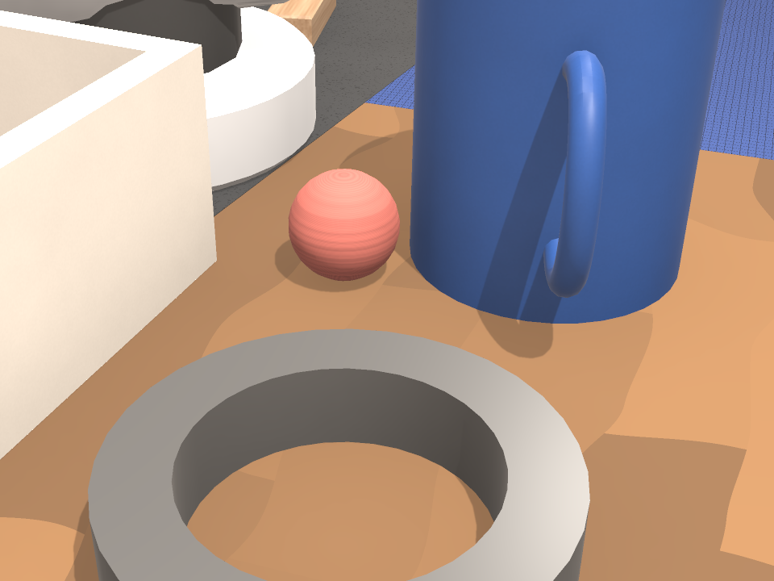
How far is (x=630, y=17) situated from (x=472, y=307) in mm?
104

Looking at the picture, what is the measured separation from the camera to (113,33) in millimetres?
355

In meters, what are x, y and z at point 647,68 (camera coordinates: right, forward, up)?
(0.072, 0.318, 0.061)

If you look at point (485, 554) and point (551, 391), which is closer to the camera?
point (485, 554)

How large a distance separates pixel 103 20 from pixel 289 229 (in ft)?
0.370

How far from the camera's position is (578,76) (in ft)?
0.975

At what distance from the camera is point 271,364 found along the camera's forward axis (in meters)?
0.297

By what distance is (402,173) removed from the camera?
17.57 inches

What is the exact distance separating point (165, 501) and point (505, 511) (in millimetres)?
74

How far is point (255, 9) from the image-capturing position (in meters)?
0.501

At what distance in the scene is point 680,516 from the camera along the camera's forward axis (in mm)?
286

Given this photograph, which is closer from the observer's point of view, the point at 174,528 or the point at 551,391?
the point at 174,528

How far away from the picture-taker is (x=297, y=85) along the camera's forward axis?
1.445ft

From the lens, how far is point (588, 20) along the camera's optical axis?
0.308 metres

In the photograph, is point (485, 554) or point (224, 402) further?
point (224, 402)

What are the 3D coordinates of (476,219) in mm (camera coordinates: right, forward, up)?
(27, 350, 21)

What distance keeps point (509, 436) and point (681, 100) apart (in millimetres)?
120

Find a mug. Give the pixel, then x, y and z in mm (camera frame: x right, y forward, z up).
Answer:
[520, 145], at (38, 330, 41)
